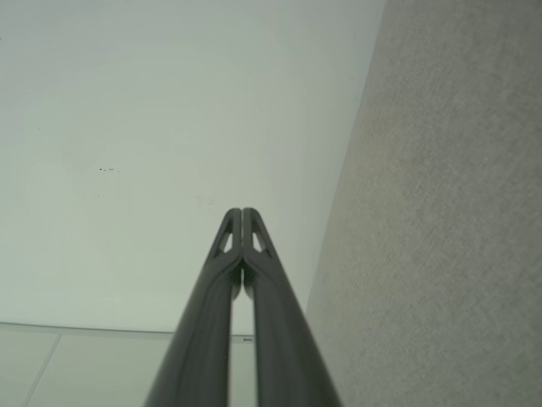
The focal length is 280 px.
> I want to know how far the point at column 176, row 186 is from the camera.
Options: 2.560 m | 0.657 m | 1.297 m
0.657 m
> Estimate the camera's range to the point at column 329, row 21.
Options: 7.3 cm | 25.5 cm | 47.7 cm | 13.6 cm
47.7 cm
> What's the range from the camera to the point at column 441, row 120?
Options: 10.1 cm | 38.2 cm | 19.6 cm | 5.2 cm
19.6 cm
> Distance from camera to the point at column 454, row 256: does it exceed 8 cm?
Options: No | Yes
Yes
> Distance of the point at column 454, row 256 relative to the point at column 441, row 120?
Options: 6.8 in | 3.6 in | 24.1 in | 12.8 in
3.6 in
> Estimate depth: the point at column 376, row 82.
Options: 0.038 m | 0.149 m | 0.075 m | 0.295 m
0.295 m
